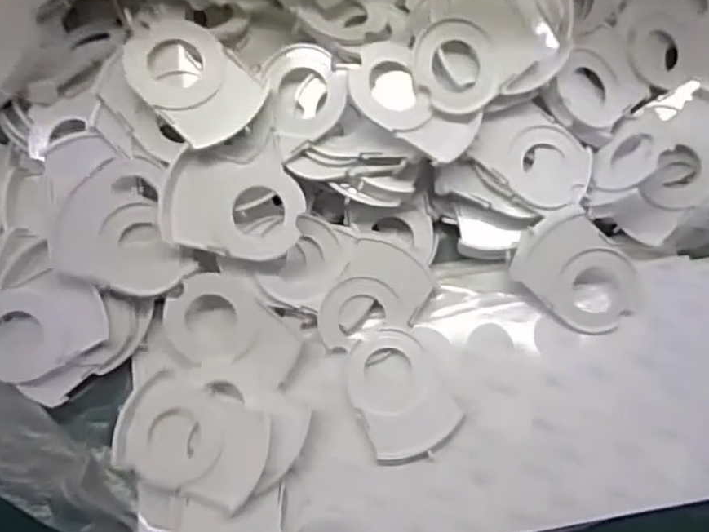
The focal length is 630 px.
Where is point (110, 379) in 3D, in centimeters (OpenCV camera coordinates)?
(-15.1, 7.1, 41.0)

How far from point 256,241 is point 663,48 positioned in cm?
30.4

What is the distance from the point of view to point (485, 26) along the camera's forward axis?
14.84 inches

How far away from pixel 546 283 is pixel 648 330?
2.82 inches

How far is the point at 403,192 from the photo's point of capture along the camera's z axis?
1.294ft

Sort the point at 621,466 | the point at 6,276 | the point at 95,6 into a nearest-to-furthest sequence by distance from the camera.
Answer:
the point at 621,466, the point at 6,276, the point at 95,6

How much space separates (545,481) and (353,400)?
4.87 inches

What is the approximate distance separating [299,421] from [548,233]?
186 millimetres

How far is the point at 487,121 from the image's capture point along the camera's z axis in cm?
38.6

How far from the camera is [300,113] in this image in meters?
0.390

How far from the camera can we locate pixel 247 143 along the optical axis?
0.381 m

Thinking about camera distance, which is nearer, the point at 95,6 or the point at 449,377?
the point at 449,377

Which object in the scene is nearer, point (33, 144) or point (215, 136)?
point (215, 136)

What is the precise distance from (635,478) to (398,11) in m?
0.318

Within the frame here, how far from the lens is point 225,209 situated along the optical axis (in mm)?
378

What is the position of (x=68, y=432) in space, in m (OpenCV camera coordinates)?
(-0.172, 0.101, 0.396)

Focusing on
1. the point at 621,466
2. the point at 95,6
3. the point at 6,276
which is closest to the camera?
the point at 621,466

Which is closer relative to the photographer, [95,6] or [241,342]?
[241,342]

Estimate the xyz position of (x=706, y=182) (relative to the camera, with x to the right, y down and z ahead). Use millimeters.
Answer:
(230, -55, 399)

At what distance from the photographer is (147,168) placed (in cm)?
38.9

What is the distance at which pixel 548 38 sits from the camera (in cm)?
38.2

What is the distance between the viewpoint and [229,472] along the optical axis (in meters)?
0.361

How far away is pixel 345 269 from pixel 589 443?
0.181m
